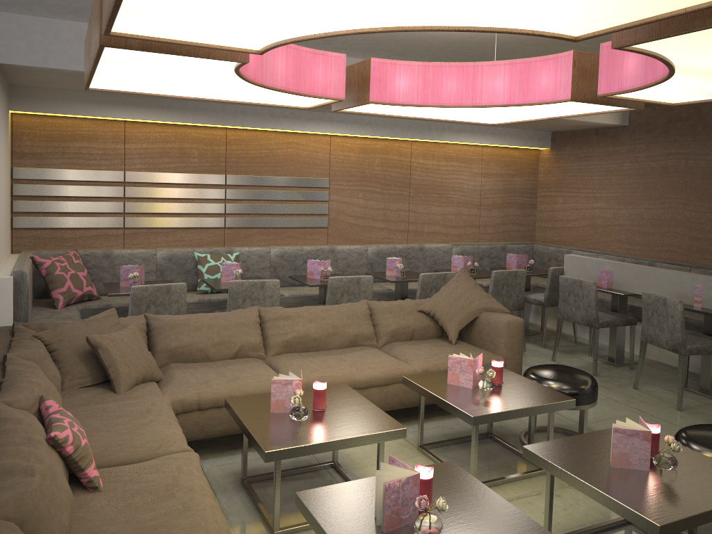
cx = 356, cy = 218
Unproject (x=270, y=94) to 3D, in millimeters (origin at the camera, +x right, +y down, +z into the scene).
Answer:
(-407, -594, 2934)

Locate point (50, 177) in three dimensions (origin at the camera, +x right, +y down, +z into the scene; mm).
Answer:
(-2574, -345, 5178)

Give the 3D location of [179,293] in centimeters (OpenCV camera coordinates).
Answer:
(-123, 52, 427)

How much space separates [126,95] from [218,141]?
92 cm

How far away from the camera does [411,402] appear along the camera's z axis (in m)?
3.77

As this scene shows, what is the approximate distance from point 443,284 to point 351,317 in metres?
1.34

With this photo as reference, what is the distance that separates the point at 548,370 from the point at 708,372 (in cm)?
184

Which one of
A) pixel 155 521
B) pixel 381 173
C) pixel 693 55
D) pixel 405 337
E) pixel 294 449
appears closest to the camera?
pixel 693 55

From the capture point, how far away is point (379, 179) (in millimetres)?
6568

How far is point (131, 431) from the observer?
264cm

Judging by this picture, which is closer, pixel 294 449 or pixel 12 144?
pixel 294 449

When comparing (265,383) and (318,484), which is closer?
(318,484)

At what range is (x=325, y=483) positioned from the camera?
120 inches

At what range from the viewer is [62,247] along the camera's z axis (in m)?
5.27

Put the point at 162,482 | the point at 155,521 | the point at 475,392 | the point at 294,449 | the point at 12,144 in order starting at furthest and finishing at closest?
1. the point at 12,144
2. the point at 475,392
3. the point at 294,449
4. the point at 162,482
5. the point at 155,521

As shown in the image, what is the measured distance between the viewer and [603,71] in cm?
260

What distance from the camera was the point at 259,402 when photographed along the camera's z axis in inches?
118

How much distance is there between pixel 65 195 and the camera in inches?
206

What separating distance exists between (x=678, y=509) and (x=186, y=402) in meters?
2.23

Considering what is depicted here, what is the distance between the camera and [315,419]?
2805mm

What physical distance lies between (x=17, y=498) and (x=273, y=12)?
55.9 inches

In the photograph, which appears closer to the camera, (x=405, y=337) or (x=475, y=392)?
(x=475, y=392)

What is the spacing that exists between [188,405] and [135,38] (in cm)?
202
